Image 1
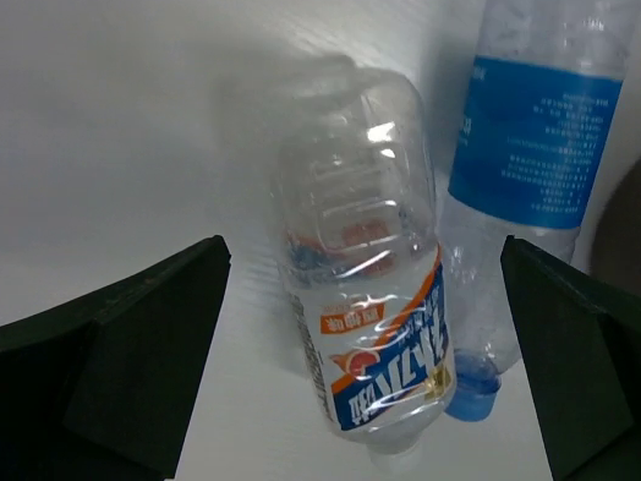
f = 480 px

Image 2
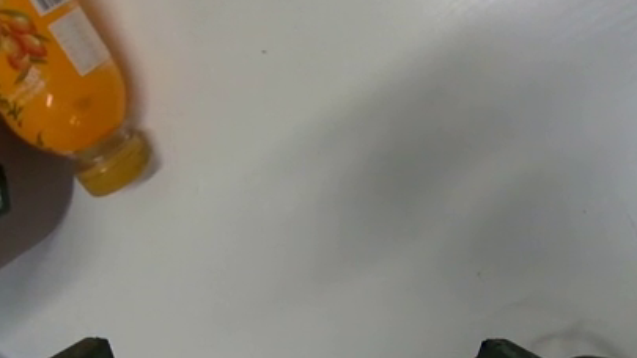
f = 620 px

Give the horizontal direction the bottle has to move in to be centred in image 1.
left
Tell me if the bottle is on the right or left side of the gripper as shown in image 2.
left
